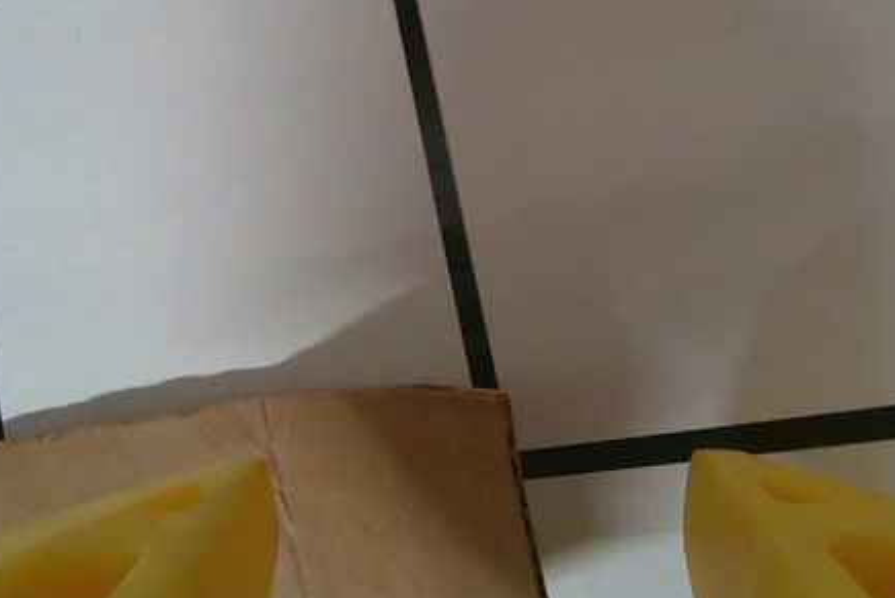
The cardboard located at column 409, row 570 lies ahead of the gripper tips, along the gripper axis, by 0.4 inches.
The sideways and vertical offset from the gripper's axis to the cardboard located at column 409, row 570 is 0.4 inches to the left and 1.0 inches down.
